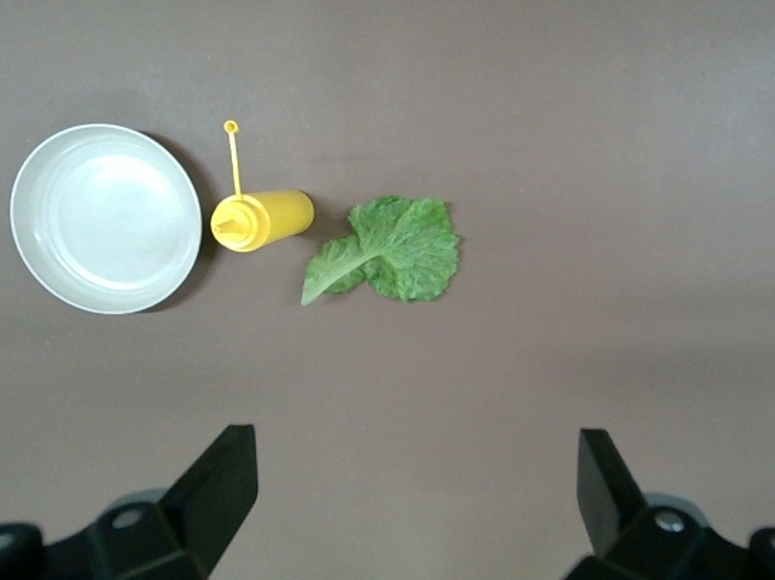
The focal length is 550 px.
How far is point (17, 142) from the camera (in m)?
0.581
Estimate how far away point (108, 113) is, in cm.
57.6
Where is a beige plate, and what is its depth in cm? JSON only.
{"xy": [105, 221], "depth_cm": 58.2}
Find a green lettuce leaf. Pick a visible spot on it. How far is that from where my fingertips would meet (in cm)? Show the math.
Where the fingertips would meet: pixel (422, 441), depth: about 16.4 cm
Green lettuce leaf: pixel (391, 250), depth: about 56.8 cm
Ahead = object depth - fingertip depth = 56.8 - 16.4 = 40.4 cm
Right of the fingertips: about -5.8 cm
Down from the fingertips: about -5.0 cm
Straight-line distance = sqrt(ahead^2 + right^2 + down^2) = sqrt(40.4^2 + (-5.8)^2 + (-5.0)^2) = 41.1 cm
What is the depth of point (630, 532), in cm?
10.3
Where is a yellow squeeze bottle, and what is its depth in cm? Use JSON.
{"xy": [263, 221], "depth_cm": 44.7}
